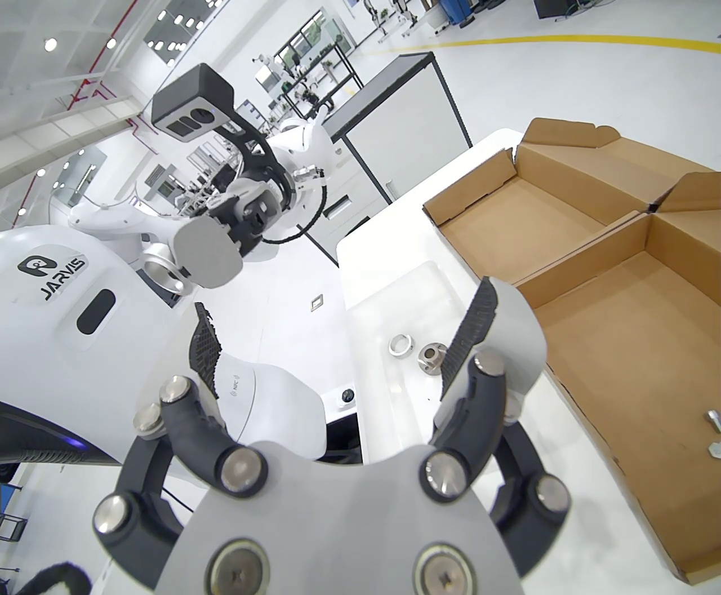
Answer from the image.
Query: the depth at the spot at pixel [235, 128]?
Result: Around 0.254m
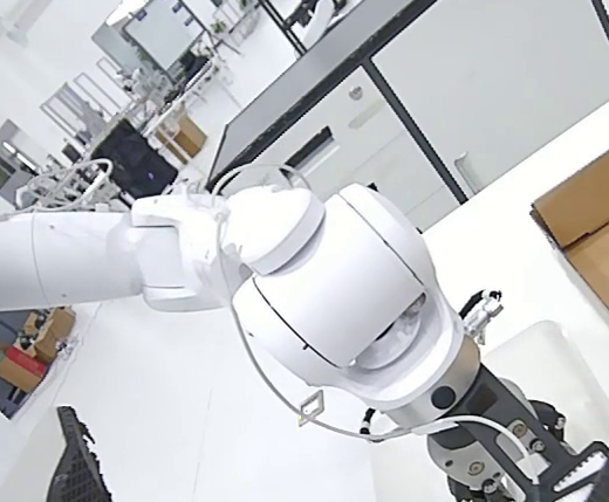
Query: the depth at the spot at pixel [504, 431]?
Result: Around 0.322m
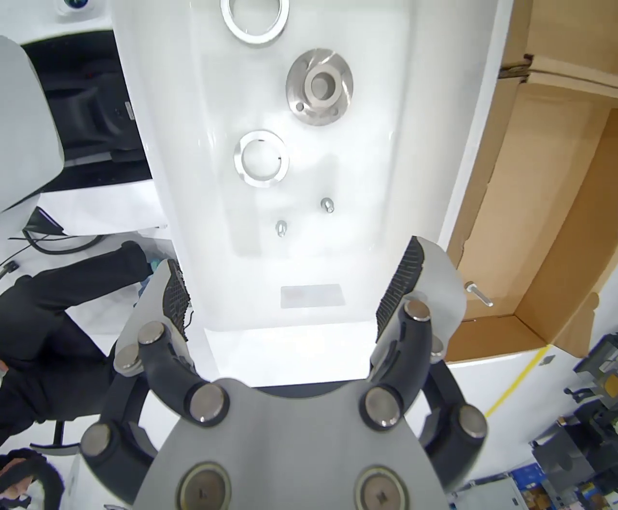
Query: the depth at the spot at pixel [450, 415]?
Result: Around 0.065m
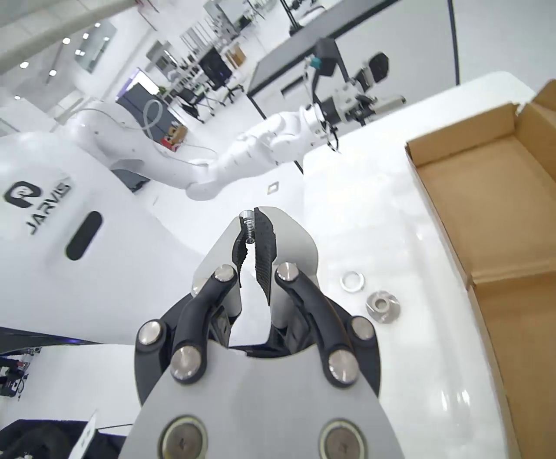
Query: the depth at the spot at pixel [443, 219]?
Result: Around 0.383m
